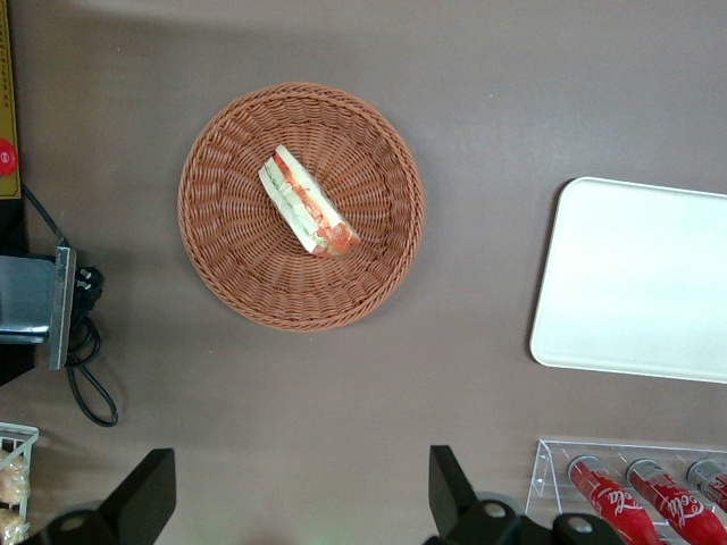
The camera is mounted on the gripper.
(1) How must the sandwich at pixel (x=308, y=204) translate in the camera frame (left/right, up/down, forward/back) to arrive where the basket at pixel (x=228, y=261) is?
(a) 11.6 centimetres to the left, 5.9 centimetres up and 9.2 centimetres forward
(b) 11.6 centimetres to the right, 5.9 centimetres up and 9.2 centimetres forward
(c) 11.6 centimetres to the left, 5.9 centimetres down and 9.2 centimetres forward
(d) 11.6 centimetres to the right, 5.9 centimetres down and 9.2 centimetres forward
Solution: (c) 11.6 centimetres to the left, 5.9 centimetres down and 9.2 centimetres forward
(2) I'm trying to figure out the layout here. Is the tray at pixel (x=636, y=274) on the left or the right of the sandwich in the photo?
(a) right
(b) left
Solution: (a) right
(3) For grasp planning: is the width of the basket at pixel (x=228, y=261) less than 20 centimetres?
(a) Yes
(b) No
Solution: (b) No
